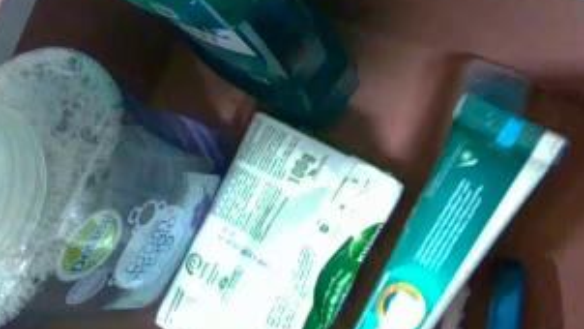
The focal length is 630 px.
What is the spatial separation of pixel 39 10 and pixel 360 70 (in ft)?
0.380

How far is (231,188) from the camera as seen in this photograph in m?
0.222

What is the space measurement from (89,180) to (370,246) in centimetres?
9.8

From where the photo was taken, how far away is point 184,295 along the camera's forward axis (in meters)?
0.219

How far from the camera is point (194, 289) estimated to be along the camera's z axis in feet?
0.714

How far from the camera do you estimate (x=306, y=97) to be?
0.706ft

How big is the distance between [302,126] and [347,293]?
6.4 centimetres

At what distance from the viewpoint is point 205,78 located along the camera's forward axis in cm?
26.0

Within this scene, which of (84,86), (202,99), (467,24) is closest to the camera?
(84,86)

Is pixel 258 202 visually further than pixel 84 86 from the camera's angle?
Yes

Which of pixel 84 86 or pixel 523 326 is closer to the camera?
pixel 84 86

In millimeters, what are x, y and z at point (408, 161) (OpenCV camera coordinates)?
(42, -1, 233)

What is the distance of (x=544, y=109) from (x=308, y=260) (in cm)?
9.6

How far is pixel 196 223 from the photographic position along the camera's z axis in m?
0.222

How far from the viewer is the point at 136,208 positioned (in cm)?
18.1

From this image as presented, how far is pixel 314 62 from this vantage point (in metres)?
0.205

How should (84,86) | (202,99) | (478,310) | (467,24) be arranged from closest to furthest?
(84,86)
(467,24)
(478,310)
(202,99)

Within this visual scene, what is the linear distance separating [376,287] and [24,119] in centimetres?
12.1

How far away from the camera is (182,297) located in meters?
0.219

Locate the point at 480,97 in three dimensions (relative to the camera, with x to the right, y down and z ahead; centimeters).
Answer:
(6.4, -2.2, 22.0)

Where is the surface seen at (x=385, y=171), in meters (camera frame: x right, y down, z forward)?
(0.031, 0.003, 0.214)
